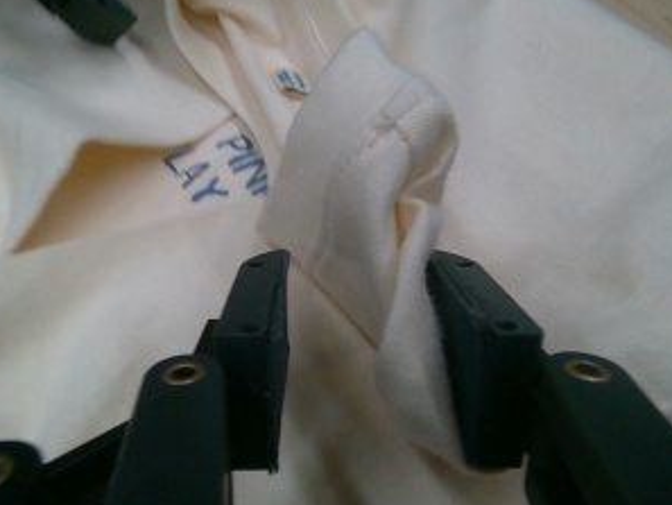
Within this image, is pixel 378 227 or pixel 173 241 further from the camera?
pixel 173 241

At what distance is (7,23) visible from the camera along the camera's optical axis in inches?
6.31

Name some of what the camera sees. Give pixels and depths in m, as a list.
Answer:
- folded cuff [376,198]: 0.092 m

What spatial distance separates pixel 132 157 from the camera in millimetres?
134

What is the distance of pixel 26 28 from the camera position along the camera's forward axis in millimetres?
160

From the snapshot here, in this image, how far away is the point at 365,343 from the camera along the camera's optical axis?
0.350ft

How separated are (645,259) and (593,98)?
0.074 m

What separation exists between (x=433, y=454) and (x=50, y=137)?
0.402ft

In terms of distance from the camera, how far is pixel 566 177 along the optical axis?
0.160m

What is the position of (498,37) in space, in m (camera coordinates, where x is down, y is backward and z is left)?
(-0.081, -0.188, -0.061)

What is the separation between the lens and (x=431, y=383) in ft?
0.276

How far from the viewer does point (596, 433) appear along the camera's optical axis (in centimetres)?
5.8

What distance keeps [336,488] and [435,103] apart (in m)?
0.073

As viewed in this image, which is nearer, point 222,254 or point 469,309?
point 469,309

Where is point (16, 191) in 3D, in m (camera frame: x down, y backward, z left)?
(-0.015, -0.119, 0.080)

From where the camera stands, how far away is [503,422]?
7.5cm

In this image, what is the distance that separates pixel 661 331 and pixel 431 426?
0.226 feet

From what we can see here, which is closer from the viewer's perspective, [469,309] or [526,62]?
[469,309]
